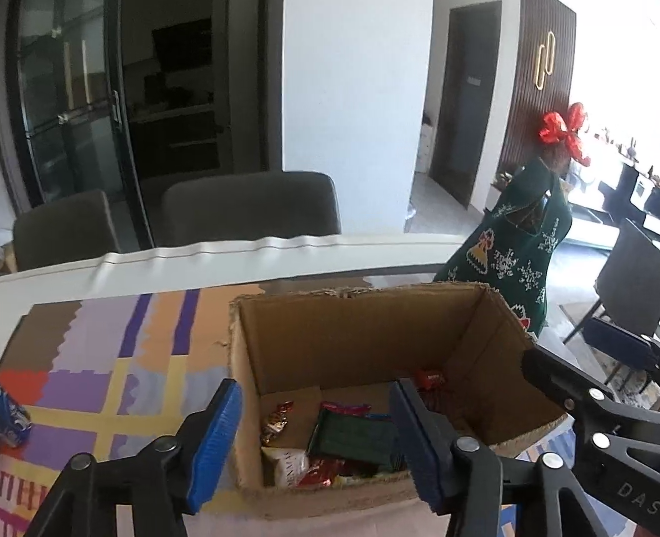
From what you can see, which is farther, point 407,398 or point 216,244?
point 216,244

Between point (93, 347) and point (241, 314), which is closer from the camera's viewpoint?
point (241, 314)

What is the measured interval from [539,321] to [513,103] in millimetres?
2318

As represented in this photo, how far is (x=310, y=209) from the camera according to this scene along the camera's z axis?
621 mm

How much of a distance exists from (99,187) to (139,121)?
1897 mm

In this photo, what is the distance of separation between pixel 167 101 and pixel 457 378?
11.902 ft

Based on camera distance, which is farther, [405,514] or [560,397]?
[405,514]

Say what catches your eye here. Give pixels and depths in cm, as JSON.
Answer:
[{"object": "table", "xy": [69, 276], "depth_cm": 47.7}, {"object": "patterned cloth", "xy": [109, 366], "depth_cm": 32.1}, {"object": "white packet", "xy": [287, 464], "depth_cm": 22.6}, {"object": "box", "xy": [370, 346], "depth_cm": 28.4}, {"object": "dark green packet", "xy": [355, 437], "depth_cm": 24.4}]

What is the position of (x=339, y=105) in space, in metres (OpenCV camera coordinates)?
(0.045, -0.668, 1.132)

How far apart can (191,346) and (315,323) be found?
213mm

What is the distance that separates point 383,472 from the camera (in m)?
0.226

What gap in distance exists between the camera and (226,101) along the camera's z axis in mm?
1254

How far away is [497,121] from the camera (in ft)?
6.711

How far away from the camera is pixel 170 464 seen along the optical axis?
6.2 centimetres

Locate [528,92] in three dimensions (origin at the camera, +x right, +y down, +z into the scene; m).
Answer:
(1.536, -1.418, 1.740)

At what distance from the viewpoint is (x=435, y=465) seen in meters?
0.067

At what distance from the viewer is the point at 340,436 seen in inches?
9.66

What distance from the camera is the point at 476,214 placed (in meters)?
2.522
